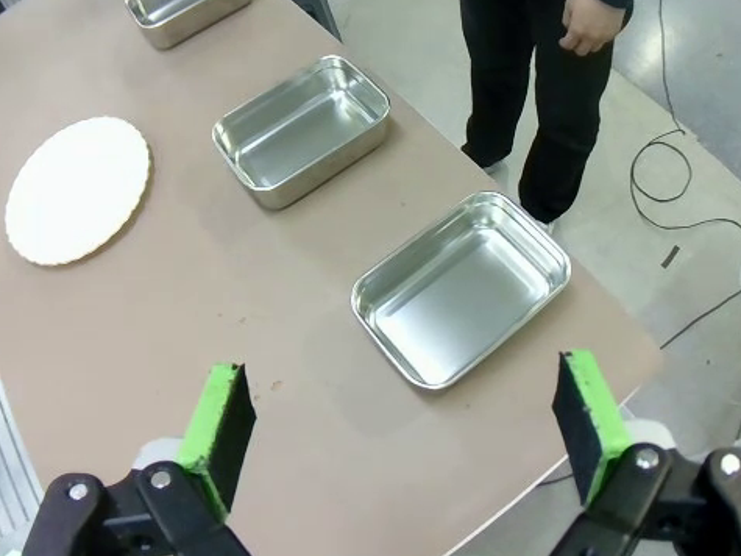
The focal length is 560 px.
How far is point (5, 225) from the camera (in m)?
0.658
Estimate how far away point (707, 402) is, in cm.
124.5
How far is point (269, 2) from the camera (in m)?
0.816
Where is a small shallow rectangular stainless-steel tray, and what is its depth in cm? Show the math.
Pixel: (308, 127)
Opposite edges: (236, 174), (373, 83)
Size in pixels = √((373 - 236)² + (174 - 83)²) = 164 px
Physical size ≈ 19.1 cm
Depth = focal length × physical size / size in pixels = 560 × 19.1 / 164 = 65.2 cm
